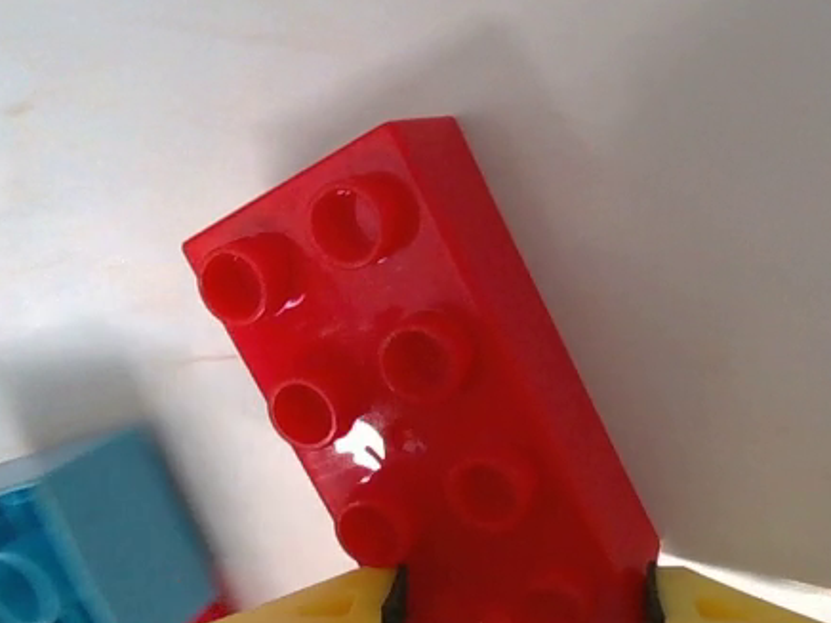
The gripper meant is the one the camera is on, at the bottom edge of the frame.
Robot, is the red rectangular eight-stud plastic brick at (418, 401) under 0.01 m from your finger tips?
No.
